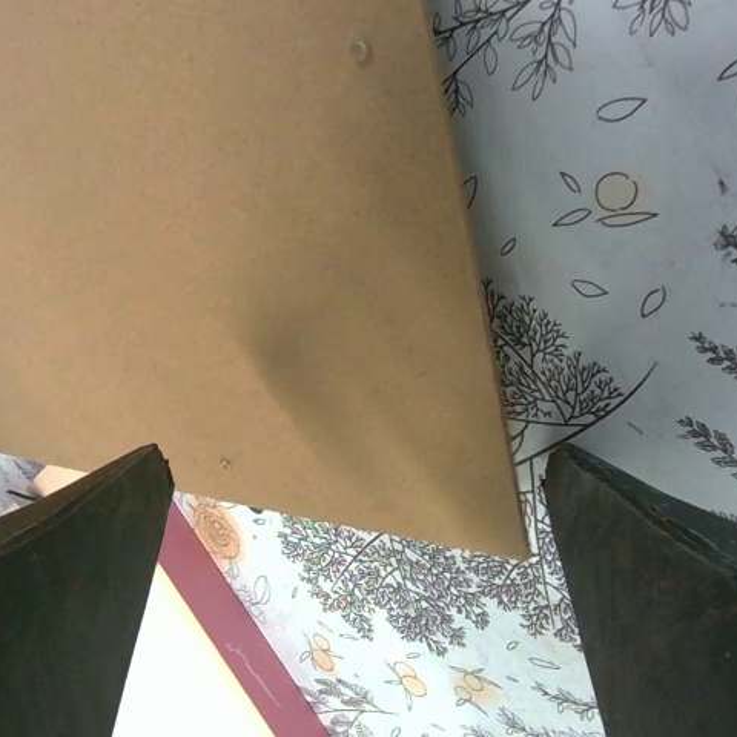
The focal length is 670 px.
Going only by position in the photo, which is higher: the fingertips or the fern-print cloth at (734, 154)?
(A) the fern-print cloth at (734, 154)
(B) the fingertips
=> (A) the fern-print cloth at (734, 154)
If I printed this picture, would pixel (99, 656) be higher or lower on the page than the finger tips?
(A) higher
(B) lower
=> (B) lower
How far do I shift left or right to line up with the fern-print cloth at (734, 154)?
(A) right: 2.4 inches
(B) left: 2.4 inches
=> (A) right: 2.4 inches
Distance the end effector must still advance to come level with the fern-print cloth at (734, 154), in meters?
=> 0.013 meters
